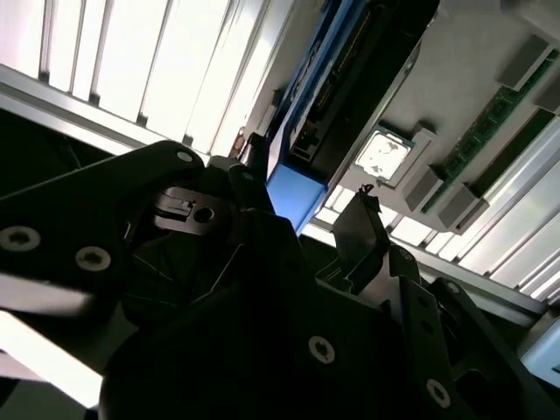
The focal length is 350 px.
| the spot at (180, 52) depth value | 0.251 meters. |
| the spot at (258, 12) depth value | 0.236 meters. |
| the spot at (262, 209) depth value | 0.102 meters. |
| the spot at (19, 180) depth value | 1.225 meters. |
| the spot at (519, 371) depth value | 0.090 meters. |
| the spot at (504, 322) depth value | 0.383 meters. |
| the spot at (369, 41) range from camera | 0.106 meters. |
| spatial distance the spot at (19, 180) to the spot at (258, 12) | 1.346 meters. |
